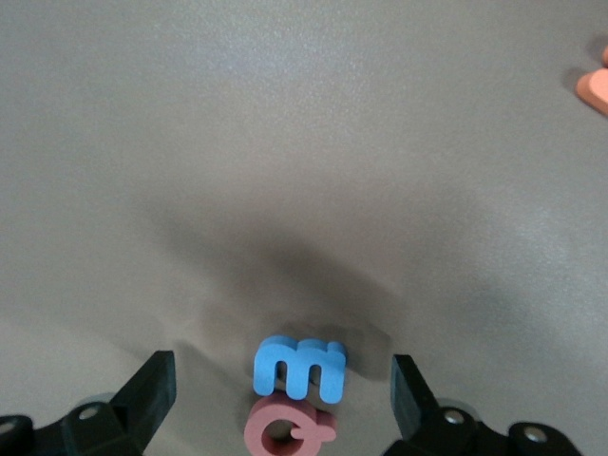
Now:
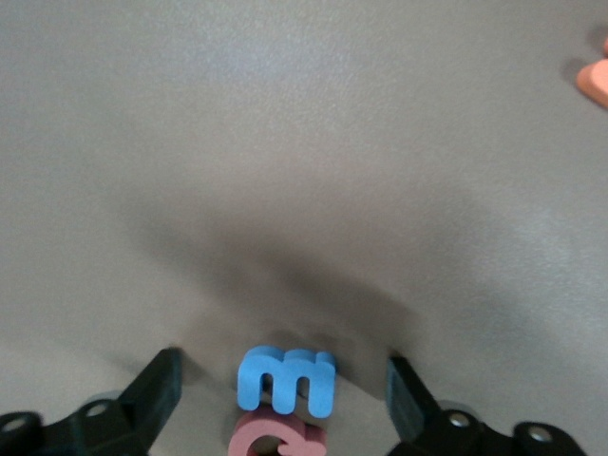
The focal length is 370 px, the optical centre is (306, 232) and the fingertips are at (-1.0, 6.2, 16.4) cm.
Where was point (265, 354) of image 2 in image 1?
[279, 343]
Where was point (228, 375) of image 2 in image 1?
[244, 363]
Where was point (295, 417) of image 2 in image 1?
[307, 403]
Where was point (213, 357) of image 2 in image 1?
[229, 346]
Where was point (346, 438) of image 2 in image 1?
[354, 423]
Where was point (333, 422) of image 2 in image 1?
[343, 408]
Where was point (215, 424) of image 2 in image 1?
[231, 408]
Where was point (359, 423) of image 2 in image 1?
[367, 409]
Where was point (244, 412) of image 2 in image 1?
[259, 397]
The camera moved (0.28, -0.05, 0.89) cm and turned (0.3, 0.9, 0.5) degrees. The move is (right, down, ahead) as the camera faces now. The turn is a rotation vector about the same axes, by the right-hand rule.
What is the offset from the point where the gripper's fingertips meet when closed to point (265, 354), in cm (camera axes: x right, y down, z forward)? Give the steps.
Same point in image 1: (279, 343)
Lens distortion: small
With the camera's turn undone = (279, 343) rotated by (-0.3, -0.9, -0.5) degrees = (274, 346)
Disparity in x = 274 - 265 = 9 px, too small to triangulate
Depth ≈ 13.7 cm
Right of the camera = (x - centre x) · depth / focal length = (265 - 306) · 13.7 / 370 = -1.5 cm
Down from the camera = (y - centre y) · depth / focal length = (354 - 232) · 13.7 / 370 = 4.5 cm
From the fingertips = (right, down, depth) - fingertips = (-1.5, 4.5, 13.7) - (-1.0, 6.2, 16.4) = (-0.5, -1.7, -2.7) cm
Would the fingertips close on that exact spot? no
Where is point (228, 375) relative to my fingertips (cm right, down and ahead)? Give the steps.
Same point in image 1: (244, 363)
Lens distortion: small
With the camera's turn undone = (244, 363) rotated by (-0.3, -0.9, -0.5) degrees = (239, 366)
Disparity in x = 239 - 228 = 11 px
Pixels from centre = 239 - 306 = -67 px
Depth = (focal length · move right - pixels from centre · move ahead) / disparity = (370 · 0.28 - (-67) · 0.89) / 11 = (103.6 - (-59.63)) / 11 = 163.23 / 11 = 14.8 cm
Right of the camera = (x - centre x) · depth / focal length = (228 - 306) · 14.8 / 370 = -3.1 cm
Down from the camera = (y - centre y) · depth / focal length = (375 - 232) · 14.8 / 370 = 5.7 cm
From the fingertips = (right, down, depth) - fingertips = (-3.1, 5.7, 14.8) - (-1.0, 6.2, 16.4) = (-2.1, -0.5, -1.6) cm
Would the fingertips close on that exact spot? maybe
